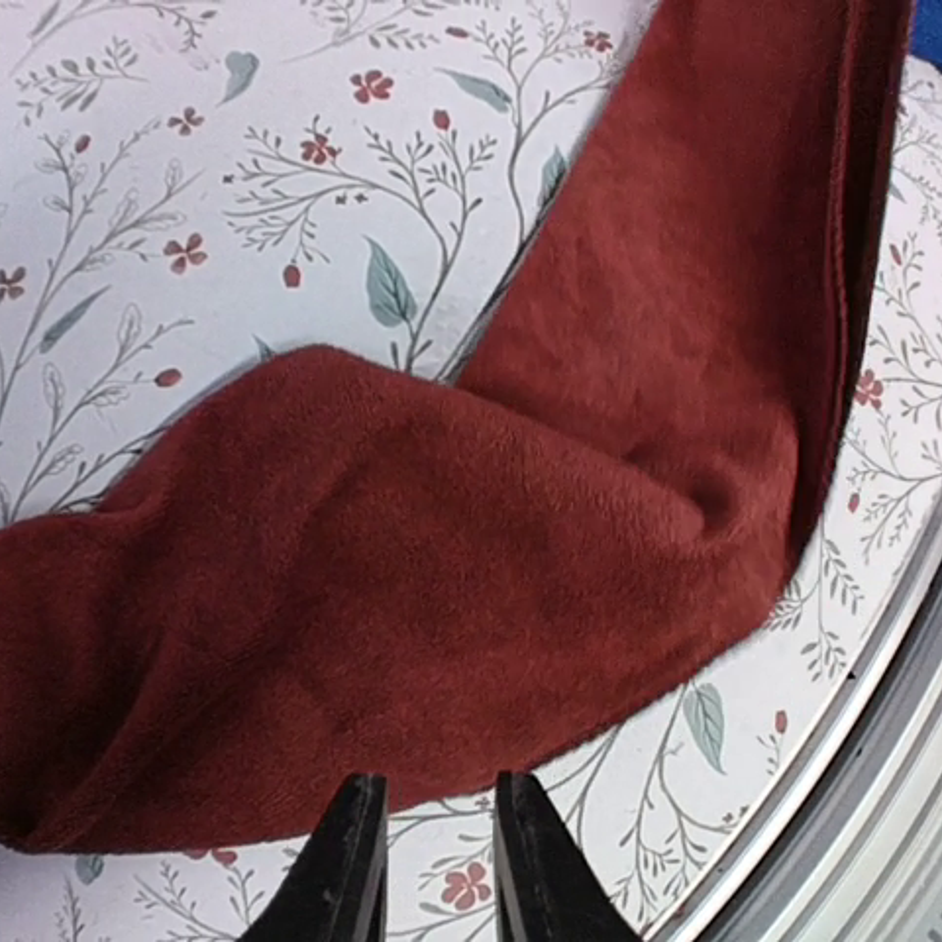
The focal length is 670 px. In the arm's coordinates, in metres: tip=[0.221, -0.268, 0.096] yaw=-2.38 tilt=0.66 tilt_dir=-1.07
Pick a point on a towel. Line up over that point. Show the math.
Towel: pixel (360, 568)
Where the gripper would land: (384, 710)
Gap right in the image ≈ -0.007 m
Gap up in the image ≈ 0.039 m
Image right, in the arm's axes = (cos(yaw), sin(yaw)) = (cos(-2.38), sin(-2.38)) = (-0.724, -0.690)
Image up, in the arm's axes = (-sin(yaw), cos(yaw)) = (0.690, -0.724)
Move = gap right × image right + gap up × image up = -0.007 × (-0.724, -0.690) + 0.039 × (0.690, -0.724) = (0.032, -0.023) m
Goal = tip + move = (0.221, -0.268) + (0.032, -0.023) = (0.253, -0.291) m
Distance to move = √(0.032² + (-0.023)²) = 0.039 m
Lined up already (within 0.02 m)? 0.039 ≥ 0.02, so no
